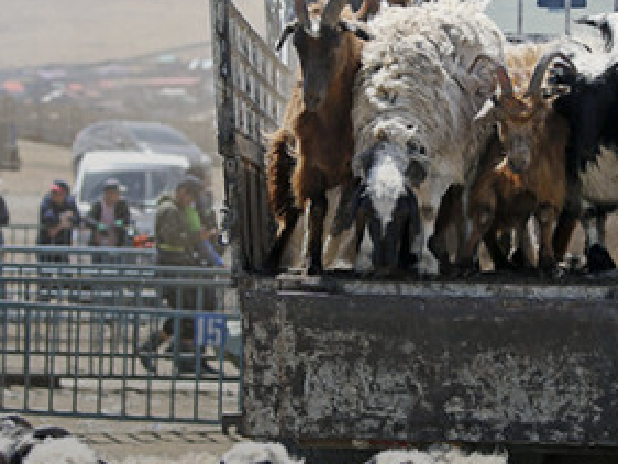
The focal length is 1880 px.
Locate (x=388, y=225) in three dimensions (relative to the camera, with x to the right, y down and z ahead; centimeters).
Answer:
(32, -3, 761)

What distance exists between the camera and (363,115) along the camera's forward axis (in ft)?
26.6

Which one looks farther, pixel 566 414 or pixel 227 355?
pixel 227 355

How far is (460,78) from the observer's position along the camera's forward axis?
842cm

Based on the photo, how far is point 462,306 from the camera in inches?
267

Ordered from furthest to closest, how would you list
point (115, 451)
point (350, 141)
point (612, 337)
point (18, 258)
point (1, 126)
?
point (1, 126)
point (18, 258)
point (115, 451)
point (350, 141)
point (612, 337)

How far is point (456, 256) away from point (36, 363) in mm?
9596

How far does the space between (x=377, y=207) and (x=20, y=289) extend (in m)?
12.7

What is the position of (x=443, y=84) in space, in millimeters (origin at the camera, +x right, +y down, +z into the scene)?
(591, -650, 8274)

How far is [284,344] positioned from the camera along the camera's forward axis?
685 centimetres

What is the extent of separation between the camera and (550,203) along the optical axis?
8.46m

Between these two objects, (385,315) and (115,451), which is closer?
(385,315)

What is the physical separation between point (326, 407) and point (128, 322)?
9.37m

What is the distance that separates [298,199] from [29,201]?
3808 cm

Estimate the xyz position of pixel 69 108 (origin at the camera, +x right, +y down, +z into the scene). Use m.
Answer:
(-9.48, -4.89, 75.24)

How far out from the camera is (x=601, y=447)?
6766mm

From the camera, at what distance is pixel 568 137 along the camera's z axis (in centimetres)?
845

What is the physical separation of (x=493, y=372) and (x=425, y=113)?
170 cm

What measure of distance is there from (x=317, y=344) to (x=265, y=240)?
1817mm

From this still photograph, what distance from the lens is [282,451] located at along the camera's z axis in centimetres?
657

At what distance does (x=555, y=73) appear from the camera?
8.37 metres

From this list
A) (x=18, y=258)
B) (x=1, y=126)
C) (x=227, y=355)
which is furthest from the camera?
(x=1, y=126)

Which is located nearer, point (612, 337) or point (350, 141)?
point (612, 337)
